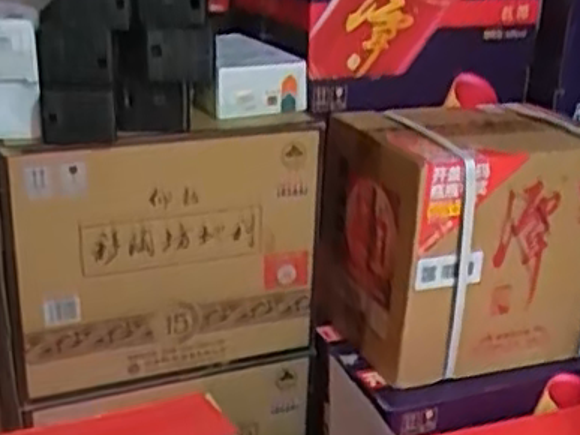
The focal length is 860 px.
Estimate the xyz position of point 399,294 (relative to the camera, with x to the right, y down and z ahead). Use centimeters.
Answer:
(13.0, 9.2, 101.6)

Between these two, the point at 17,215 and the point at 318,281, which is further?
the point at 318,281

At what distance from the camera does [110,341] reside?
3.313ft

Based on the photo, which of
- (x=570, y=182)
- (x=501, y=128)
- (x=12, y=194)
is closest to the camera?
(x=12, y=194)

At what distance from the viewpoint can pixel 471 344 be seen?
103.9 cm

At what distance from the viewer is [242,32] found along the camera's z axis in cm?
120.9

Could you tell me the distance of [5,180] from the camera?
89.4 cm

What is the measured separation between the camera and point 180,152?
96.2 centimetres

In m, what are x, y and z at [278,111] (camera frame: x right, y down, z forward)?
(-0.015, -0.133, 1.079)

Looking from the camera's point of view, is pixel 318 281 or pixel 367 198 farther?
pixel 318 281

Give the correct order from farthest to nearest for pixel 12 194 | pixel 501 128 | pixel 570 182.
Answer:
pixel 501 128 → pixel 570 182 → pixel 12 194

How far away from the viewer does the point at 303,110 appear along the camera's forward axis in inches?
42.66

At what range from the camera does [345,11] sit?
1073 mm

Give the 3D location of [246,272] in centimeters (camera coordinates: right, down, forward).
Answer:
(-5.5, 6.9, 108.4)

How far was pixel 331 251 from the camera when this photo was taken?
1.119m

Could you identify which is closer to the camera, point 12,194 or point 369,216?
point 12,194

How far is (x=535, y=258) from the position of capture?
102.8 centimetres

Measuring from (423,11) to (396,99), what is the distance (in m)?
0.121

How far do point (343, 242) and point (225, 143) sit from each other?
222 mm

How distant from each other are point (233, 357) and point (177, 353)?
0.080 meters

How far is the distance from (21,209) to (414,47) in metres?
0.540

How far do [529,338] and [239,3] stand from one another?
0.611 meters

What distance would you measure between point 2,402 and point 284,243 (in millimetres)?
484
